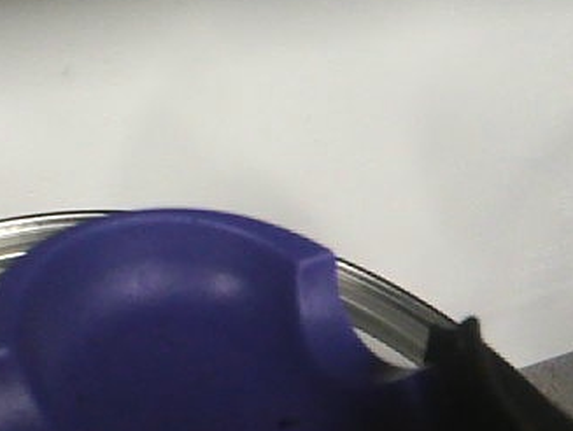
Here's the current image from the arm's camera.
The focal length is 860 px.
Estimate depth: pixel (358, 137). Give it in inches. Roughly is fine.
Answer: 15 inches
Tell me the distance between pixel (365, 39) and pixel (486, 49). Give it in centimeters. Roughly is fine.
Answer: 7 centimeters
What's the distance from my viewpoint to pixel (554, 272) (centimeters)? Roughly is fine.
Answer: 50 centimeters
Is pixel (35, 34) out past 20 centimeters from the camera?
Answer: yes
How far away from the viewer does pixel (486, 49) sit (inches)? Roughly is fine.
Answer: 16 inches
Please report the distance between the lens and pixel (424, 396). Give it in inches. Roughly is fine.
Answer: 4 inches
